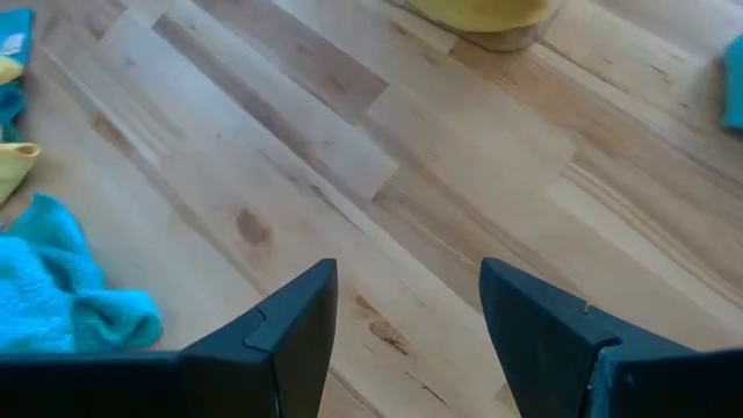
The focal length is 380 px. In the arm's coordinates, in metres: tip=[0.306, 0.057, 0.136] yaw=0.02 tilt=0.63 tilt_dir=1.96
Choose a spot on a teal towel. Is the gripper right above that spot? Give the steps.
Teal towel: at (65, 315)
Going straight down, the gripper lands at: (452, 286)
Offset right in the image ≈ -0.251 m
Offset up in the image ≈ -0.019 m
Image right, in the arm's axes = (cos(yaw), sin(yaw)) = (cos(0.02), sin(0.02)) = (1.000, 0.020)
Image up, in the arm's axes = (-sin(yaw), cos(yaw)) = (-0.020, 1.000)
Move = offset right × image right + offset up × image up = -0.251 × (1.000, 0.020) + (-0.019) × (-0.020, 1.000) = (-0.251, -0.024) m
Target = tip + move = (0.306, 0.057) + (-0.251, -0.024) = (0.055, 0.033) m
Distance to move = √((-0.251)² + (-0.024)²) = 0.252 m
Lined up (within 0.02 m)? 0.252 ≥ 0.02, so no
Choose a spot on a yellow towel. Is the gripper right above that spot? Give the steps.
Yellow towel: at (473, 21)
Going straight down, the gripper lands at: (452, 286)
Offset right in the image ≈ 0.025 m
Offset up in the image ≈ 0.194 m
Image right, in the arm's axes = (cos(yaw), sin(yaw)) = (cos(0.02), sin(0.02)) = (1.000, 0.020)
Image up, in the arm's axes = (-sin(yaw), cos(yaw)) = (-0.020, 1.000)
Move = offset right × image right + offset up × image up = 0.025 × (1.000, 0.020) + 0.194 × (-0.020, 1.000) = (0.021, 0.195) m
Target = tip + move = (0.306, 0.057) + (0.021, 0.195) = (0.327, 0.252) m
Distance to move = √(0.021² + 0.195²) = 0.196 m
Lined up (within 0.02 m)? 0.196 ≥ 0.02, so no
